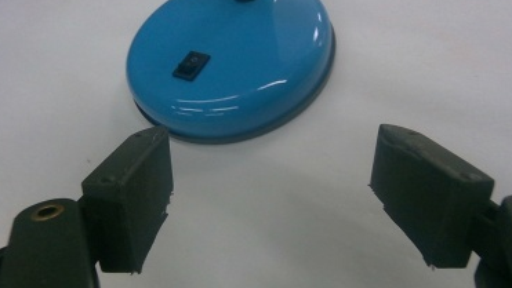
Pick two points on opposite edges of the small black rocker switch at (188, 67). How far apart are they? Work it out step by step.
Actual span ≈ 2.1 cm
Opposite edges: (180, 78), (202, 52)
Span in pixels = sqrt((202 - 180)^2 + (78 - 52)^2) = 34 px
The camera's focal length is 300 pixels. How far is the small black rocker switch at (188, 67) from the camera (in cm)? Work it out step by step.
Distance = focal length * actual span / span in pixels = 300 * 2.1 / 34 = 18.5 cm
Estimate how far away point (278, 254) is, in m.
0.140
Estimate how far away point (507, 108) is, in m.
0.154
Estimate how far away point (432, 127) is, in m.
0.157
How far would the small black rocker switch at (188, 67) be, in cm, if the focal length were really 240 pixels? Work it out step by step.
Distance = focal length * actual span / span in pixels = 240 * 2.1 / 34 = 14.8 cm
